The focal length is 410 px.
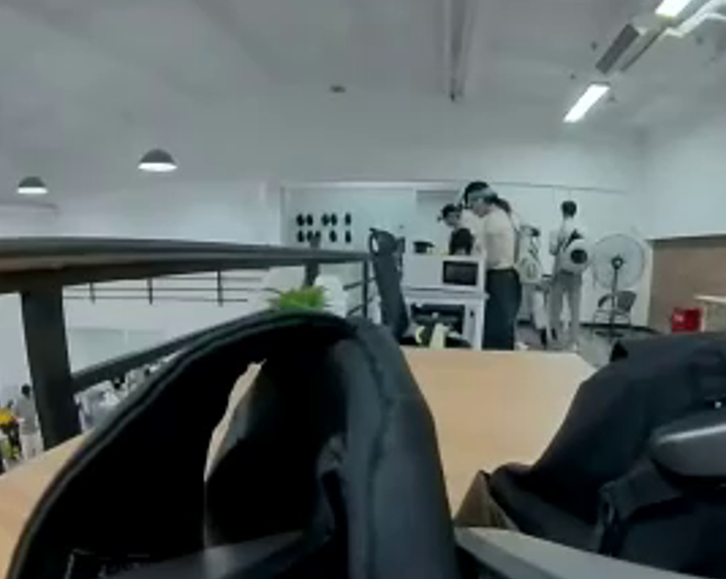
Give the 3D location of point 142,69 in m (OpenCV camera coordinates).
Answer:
(-3.087, -3.089, 5.156)

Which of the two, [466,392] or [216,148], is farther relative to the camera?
[216,148]

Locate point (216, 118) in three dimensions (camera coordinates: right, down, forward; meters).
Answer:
(-2.346, -2.732, 6.252)

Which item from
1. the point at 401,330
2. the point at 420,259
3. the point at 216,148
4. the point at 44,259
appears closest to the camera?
the point at 44,259

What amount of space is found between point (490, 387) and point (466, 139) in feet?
18.938

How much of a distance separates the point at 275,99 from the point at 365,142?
1.580 m

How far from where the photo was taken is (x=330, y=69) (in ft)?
18.366

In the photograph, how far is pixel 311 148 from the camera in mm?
6179

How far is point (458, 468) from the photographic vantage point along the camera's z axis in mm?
450

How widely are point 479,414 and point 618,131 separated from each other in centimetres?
660.9

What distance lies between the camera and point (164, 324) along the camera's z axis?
720.0 cm

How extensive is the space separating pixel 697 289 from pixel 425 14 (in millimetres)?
4716

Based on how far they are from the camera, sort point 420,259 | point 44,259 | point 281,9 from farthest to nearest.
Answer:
1. point 281,9
2. point 420,259
3. point 44,259

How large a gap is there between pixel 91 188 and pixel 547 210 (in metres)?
7.492

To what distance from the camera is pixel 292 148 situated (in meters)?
6.212

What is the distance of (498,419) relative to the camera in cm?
58.5

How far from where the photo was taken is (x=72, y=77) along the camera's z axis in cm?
491.6

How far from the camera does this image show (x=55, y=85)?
502.1 cm

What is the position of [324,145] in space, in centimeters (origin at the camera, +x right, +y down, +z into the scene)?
(-59.5, -219.6, 615.3)

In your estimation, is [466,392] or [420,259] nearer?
[466,392]

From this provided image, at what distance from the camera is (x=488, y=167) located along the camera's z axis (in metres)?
5.810

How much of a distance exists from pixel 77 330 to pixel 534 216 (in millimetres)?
8695

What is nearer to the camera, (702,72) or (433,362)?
(433,362)
